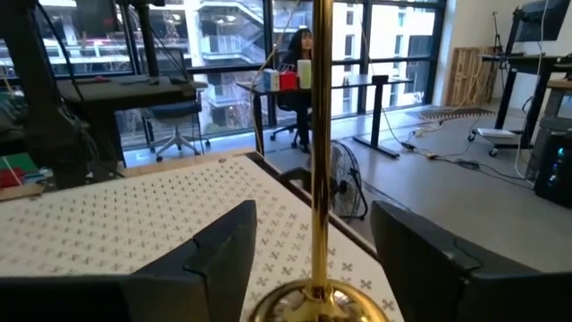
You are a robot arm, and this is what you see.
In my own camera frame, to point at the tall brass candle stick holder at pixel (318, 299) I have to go down.
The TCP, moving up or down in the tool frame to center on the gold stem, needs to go 0.3 centimeters down.
